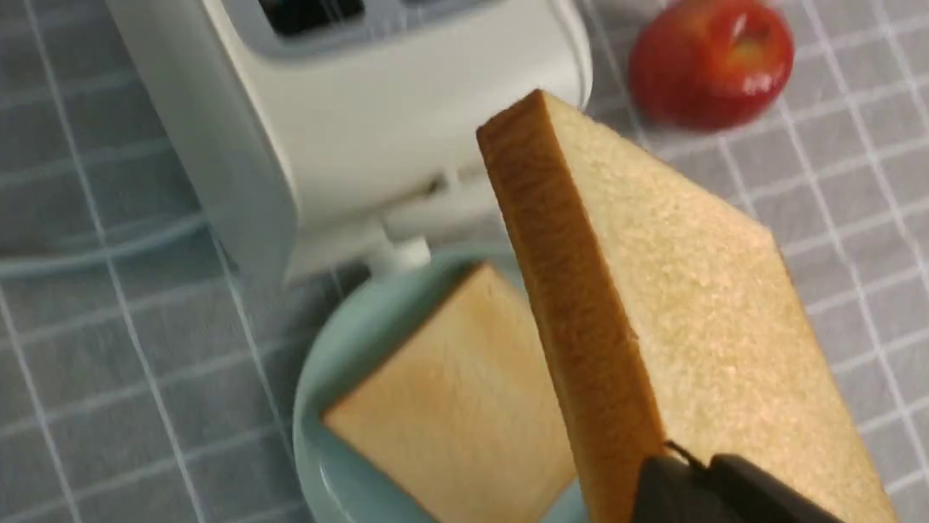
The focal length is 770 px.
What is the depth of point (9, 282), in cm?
34.8
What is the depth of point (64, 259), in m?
0.35
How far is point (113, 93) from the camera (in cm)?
36.9
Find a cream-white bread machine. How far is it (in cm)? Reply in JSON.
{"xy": [353, 128], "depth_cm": 23.4}
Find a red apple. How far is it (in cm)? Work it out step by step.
Location: (710, 62)
Edges: (628, 66), (792, 66)
Size in the image = 792 - 628 = 164 px
Actual size ≈ 8.1 cm
Distance = focal length · actual size / size in the image = 770 · 8.1 / 164 = 38.0 cm
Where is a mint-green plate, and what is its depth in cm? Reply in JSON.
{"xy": [353, 521], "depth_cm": 37.7}
